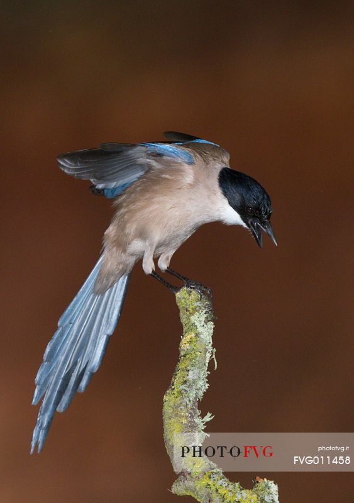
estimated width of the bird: 14 centimeters
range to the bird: 74 centimeters
